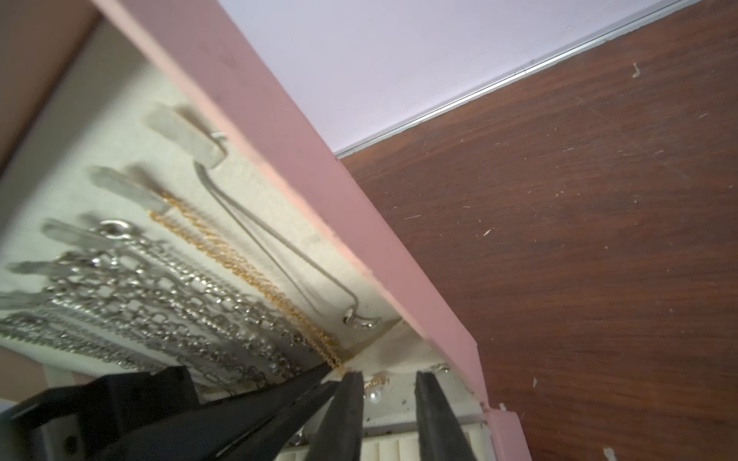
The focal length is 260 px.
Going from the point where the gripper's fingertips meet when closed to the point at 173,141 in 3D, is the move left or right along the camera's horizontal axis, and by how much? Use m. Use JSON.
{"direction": "left", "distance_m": 0.060}

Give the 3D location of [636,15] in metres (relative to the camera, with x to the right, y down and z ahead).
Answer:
(0.276, -0.217, 0.276)

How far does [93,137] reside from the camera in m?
0.075

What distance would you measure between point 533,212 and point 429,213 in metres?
0.104

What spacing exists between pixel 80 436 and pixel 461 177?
321mm

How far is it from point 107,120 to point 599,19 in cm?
43.5

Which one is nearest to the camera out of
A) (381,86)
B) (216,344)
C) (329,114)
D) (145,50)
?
(145,50)

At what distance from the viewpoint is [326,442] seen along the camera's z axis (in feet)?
0.210

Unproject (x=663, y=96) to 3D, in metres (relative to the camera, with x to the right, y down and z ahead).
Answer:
(0.246, -0.110, 0.223)

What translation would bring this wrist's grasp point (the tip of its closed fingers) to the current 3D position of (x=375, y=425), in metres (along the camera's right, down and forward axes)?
(-0.003, 0.047, 0.044)

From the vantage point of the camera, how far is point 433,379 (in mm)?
87

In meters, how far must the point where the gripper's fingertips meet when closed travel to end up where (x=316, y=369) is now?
0.070

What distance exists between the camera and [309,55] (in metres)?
0.387

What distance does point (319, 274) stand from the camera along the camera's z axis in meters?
0.108

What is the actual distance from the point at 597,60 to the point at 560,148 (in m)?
0.116

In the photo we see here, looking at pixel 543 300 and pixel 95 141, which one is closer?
pixel 95 141

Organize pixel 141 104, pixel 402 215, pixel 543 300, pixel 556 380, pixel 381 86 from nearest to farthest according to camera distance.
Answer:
1. pixel 141 104
2. pixel 556 380
3. pixel 543 300
4. pixel 402 215
5. pixel 381 86

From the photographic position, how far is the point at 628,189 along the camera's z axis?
0.665 feet

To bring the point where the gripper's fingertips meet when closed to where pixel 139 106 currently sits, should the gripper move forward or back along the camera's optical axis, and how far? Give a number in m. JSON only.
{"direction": "back", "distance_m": 0.026}

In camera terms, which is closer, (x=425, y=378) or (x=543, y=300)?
(x=425, y=378)

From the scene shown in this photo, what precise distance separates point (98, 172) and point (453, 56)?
1.272ft

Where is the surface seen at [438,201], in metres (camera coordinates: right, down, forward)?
(0.070, -0.032, 0.300)

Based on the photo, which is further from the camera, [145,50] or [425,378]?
[425,378]

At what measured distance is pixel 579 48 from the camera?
297mm

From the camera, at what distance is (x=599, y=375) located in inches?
6.39

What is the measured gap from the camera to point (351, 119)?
0.461 m

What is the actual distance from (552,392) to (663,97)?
25.1cm
